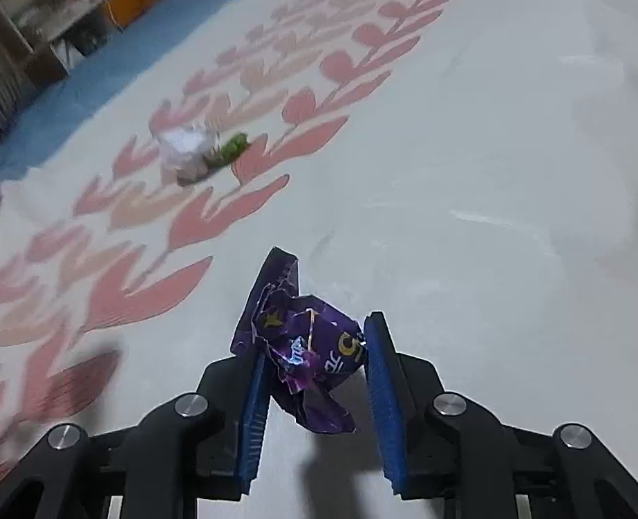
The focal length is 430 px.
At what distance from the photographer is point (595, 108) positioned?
0.593 ft

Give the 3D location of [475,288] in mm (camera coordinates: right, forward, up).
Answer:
(58, 150, -12)

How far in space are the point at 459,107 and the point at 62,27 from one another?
6.939ft

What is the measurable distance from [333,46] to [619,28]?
28.5 centimetres

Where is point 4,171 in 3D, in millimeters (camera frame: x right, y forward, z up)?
(-776, 820, 198)

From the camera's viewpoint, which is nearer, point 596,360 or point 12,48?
point 596,360

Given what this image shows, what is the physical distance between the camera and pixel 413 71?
0.285 metres

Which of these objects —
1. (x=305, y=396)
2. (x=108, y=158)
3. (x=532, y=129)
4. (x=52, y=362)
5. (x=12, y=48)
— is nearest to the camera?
(x=305, y=396)

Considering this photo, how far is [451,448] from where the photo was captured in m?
0.072

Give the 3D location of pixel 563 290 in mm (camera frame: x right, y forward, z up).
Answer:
(88, 135, -13)

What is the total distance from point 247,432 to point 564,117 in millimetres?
207

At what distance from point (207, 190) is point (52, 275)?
176 mm

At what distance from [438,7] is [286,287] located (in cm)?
37.2

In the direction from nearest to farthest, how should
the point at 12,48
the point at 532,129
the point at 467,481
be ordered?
the point at 467,481 → the point at 532,129 → the point at 12,48

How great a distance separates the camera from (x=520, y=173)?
0.176 m

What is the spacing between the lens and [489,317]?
0.141 m

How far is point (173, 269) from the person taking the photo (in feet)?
0.772

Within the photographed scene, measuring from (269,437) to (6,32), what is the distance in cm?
234.5

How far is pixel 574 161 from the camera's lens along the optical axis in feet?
0.548

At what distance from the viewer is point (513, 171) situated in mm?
178

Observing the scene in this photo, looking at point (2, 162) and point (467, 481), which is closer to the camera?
point (467, 481)

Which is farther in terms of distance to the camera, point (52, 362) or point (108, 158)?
point (108, 158)

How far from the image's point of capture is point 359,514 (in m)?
0.114
